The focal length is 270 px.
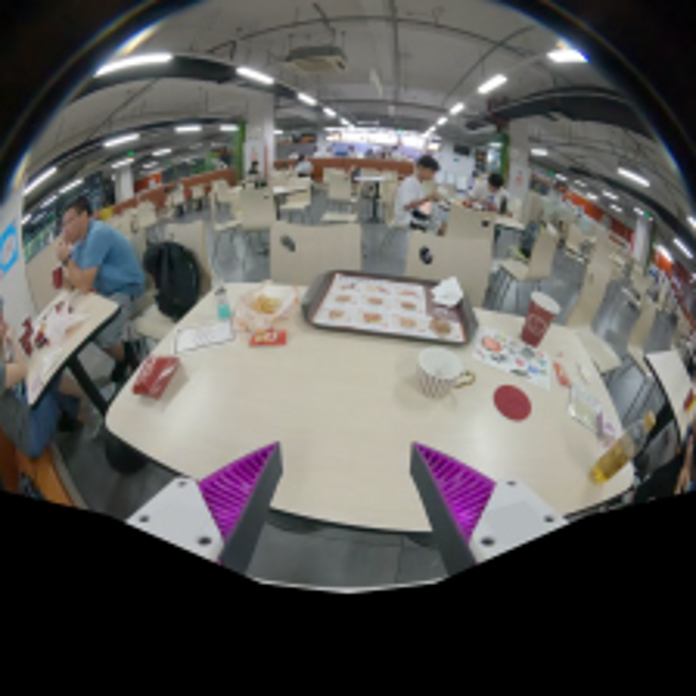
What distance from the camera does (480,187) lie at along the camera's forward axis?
2292 mm

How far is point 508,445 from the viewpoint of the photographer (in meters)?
0.384

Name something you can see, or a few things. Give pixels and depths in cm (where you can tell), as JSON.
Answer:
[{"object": "snack box", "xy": [265, 315], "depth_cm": 58.3}, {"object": "small white cup", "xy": [439, 368]}, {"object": "round red lid", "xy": [514, 402], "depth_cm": 45.9}, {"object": "reddish cup", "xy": [535, 321], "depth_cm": 55.8}, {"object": "pale table", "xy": [312, 421], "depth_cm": 42.6}]

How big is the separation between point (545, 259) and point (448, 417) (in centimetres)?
193.8

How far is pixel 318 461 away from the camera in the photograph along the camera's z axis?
370 millimetres

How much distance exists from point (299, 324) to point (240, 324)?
139 millimetres

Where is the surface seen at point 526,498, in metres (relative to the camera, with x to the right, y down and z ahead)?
(0.067, 0.058, 0.073)

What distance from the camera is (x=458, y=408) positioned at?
452 mm

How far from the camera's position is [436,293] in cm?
72.8

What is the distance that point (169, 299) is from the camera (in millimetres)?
1085

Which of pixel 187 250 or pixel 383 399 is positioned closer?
pixel 383 399

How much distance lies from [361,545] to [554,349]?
96.5 cm

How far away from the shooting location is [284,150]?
576.5 cm

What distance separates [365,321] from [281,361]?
0.221 meters

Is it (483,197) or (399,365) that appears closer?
(399,365)

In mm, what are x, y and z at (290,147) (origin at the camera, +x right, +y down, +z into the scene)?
(-1603, -5385, 5741)

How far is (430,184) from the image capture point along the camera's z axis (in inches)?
84.50
